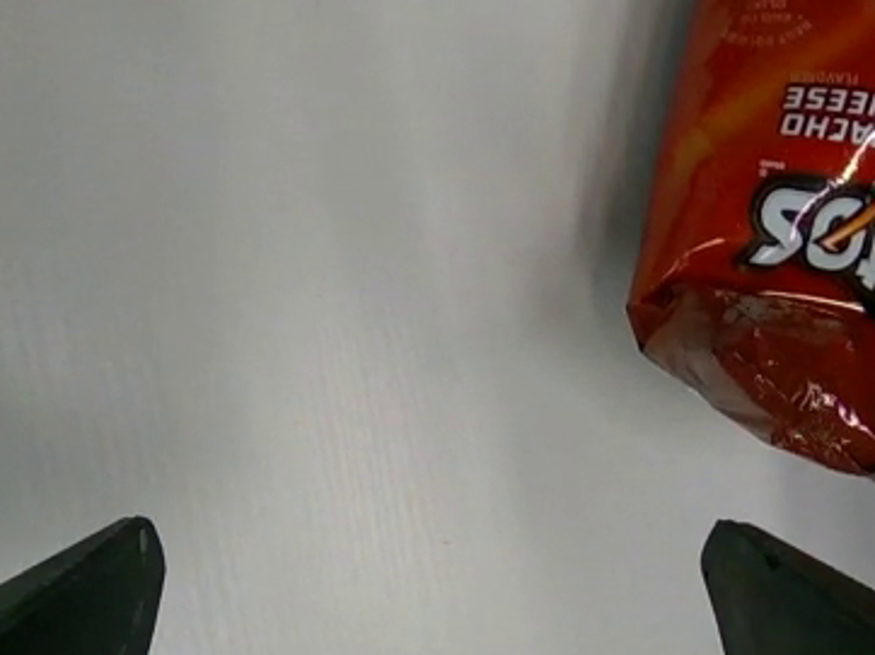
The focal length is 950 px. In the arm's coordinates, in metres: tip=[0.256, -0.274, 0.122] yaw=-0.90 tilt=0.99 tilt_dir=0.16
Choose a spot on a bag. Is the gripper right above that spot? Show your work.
Bag: pixel (852, 143)
Where the gripper would land: (178, 478)
Offset right in the picture ≈ 0.177 m
Offset up in the picture ≈ 0.097 m
Picture right, in the arm's axes = (cos(yaw), sin(yaw)) = (cos(-0.90), sin(-0.90)) = (0.622, -0.783)
Picture up, in the arm's axes = (-sin(yaw), cos(yaw)) = (0.783, 0.622)
Move = offset right · picture right + offset up · picture up = 0.177 · (0.622, -0.783) + 0.097 · (0.783, 0.622) = (0.186, -0.078) m
Goal = tip + move = (0.256, -0.274) + (0.186, -0.078) = (0.442, -0.352) m
Length of the move = √(0.186² + (-0.078)²) = 0.202 m
Lined up (within 0.02 m)? 0.202 ≥ 0.02, so no
